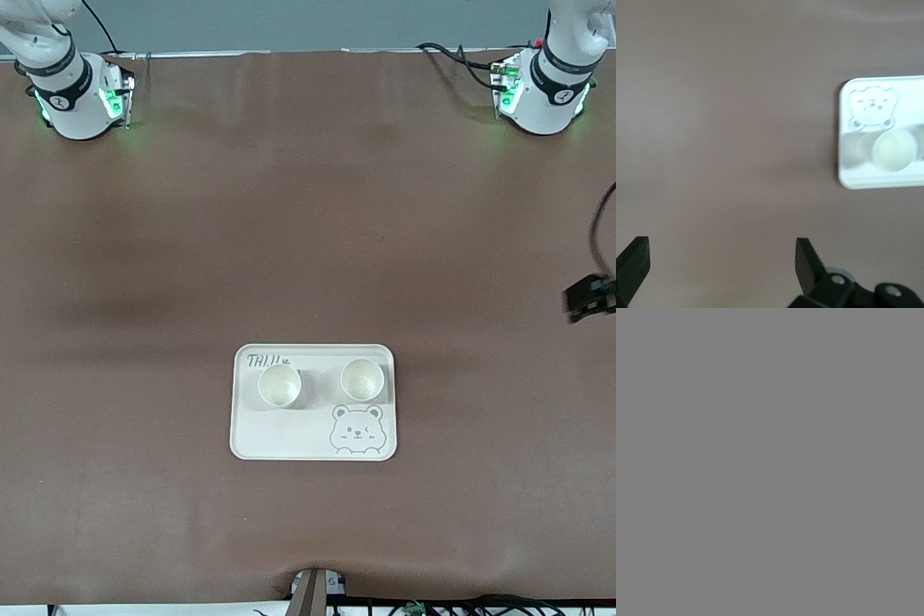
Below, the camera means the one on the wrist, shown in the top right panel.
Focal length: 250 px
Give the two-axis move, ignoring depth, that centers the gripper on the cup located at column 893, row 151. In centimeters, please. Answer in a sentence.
The horizontal and vertical correction to target the cup located at column 893, row 151 is 31.2 cm to the right and 4.4 cm up.
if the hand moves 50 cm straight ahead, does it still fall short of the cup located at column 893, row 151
no
